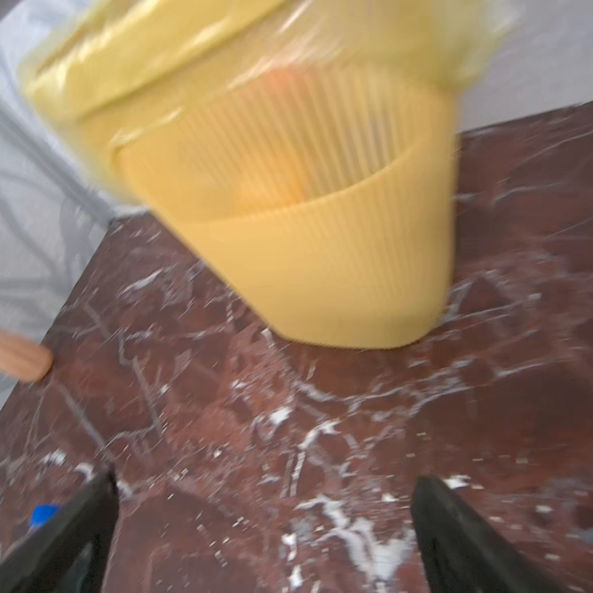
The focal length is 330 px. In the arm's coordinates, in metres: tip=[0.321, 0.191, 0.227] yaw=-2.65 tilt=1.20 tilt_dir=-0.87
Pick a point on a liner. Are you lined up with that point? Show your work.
Liner: at (158, 67)
Going straight down, the gripper lands at: (394, 549)
Offset right in the image ≈ -0.006 m
Offset up in the image ≈ 0.124 m
Image right, in the arm's axes = (cos(yaw), sin(yaw)) = (cos(-2.65), sin(-2.65)) = (-0.882, -0.472)
Image up, in the arm's axes = (-sin(yaw), cos(yaw)) = (0.472, -0.882)
Move = offset right * image right + offset up * image up = -0.006 * (-0.882, -0.472) + 0.124 * (0.472, -0.882) = (0.064, -0.107) m
Target = tip + move = (0.321, 0.191) + (0.064, -0.107) = (0.385, 0.084) m
Length of the move = sqrt(0.064^2 + (-0.107)^2) = 0.125 m
Lined up (within 0.02 m)? 0.125 >= 0.02, so no
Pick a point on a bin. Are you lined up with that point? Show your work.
Bin: at (311, 205)
Going straight down, the gripper lands at: (394, 549)
Offset right in the image ≈ 0.024 m (as if seen from straight overhead; perspective puts the point's pixel left of the landing spot)
Offset up in the image ≈ 0.129 m
Image right, in the arm's axes = (cos(yaw), sin(yaw)) = (cos(-2.65), sin(-2.65)) = (-0.882, -0.472)
Image up, in the arm's axes = (-sin(yaw), cos(yaw)) = (0.472, -0.882)
Move = offset right * image right + offset up * image up = 0.024 * (-0.882, -0.472) + 0.129 * (0.472, -0.882) = (0.040, -0.125) m
Target = tip + move = (0.321, 0.191) + (0.040, -0.125) = (0.361, 0.066) m
Length of the move = sqrt(0.040^2 + (-0.125)^2) = 0.131 m
Lined up (within 0.02 m)? 0.131 >= 0.02, so no
